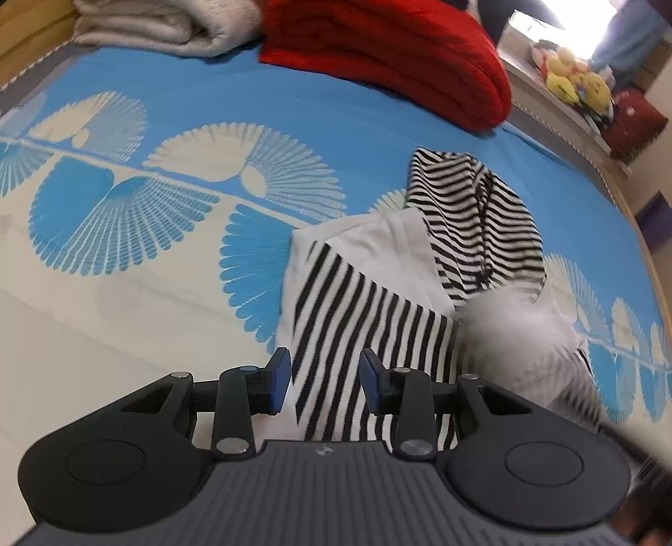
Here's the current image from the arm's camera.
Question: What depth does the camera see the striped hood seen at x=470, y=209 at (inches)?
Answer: approximately 17.2 inches

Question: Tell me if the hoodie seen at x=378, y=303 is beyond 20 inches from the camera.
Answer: no

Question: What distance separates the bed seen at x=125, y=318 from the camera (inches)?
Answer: approximately 10.5 inches

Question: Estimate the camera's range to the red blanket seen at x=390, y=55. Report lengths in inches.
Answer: approximately 21.6 inches

